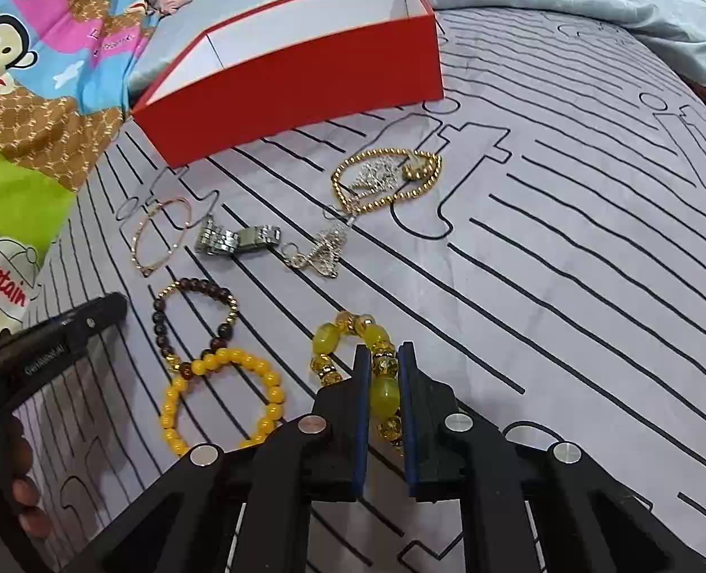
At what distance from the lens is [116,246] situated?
0.234 meters

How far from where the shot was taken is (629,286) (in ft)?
0.409

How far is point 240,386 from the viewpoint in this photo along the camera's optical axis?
0.157m

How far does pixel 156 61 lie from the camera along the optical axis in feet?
1.222

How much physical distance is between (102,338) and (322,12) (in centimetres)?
35.5

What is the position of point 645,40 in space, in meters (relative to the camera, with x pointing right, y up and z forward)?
(0.362, 0.311, 0.238)

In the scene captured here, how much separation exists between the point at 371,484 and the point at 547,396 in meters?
0.077

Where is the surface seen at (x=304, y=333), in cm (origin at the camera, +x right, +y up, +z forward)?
(-2.3, -2.2, 16.1)

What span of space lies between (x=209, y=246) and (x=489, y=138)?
0.176 meters

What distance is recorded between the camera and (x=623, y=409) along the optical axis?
0.343 feet

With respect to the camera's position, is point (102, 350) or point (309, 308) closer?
point (309, 308)

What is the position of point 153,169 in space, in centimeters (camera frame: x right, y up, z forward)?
(-18.5, 10.3, 27.1)

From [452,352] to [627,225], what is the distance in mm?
114

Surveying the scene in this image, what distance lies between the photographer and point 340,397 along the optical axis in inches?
3.78

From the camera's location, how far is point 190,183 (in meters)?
0.241

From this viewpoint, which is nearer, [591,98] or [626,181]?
[626,181]

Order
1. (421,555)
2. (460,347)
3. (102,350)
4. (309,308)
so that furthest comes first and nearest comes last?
(102,350) → (309,308) → (460,347) → (421,555)

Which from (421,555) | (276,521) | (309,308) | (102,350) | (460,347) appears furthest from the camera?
(102,350)

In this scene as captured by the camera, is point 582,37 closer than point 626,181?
No

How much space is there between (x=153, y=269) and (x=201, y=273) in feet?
0.153

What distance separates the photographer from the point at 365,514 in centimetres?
11.7

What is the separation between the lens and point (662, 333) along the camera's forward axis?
0.361ft

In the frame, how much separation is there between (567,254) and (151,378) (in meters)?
0.228
